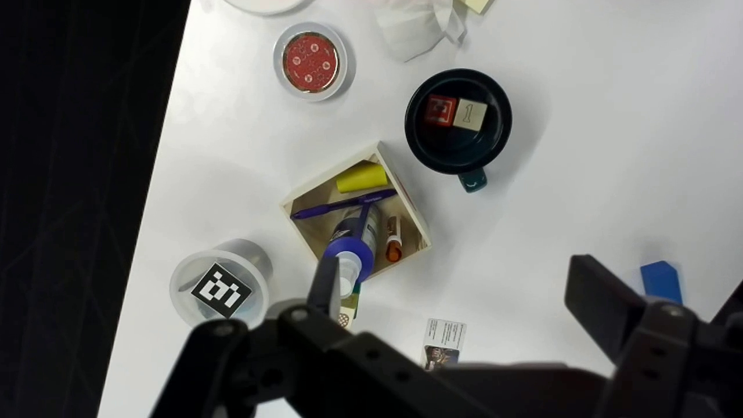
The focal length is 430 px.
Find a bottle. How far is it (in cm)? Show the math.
Position in the image: (352, 245)
Edges: (327, 245), (375, 253)
Size in the image = sqrt((375 - 327)**2 + (253 - 245)**2) = 49 px
Actual size ~ 4.7 cm
Distance from the camera = focal length * actual size / size in the image = 430 * 4.7 / 49 = 41.2 cm
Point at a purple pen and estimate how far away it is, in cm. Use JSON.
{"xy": [375, 196], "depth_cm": 51.0}
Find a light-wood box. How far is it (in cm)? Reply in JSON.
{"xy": [416, 237], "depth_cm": 52.2}
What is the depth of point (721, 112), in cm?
48.1
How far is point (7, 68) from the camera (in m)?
1.269
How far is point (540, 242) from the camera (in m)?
0.542
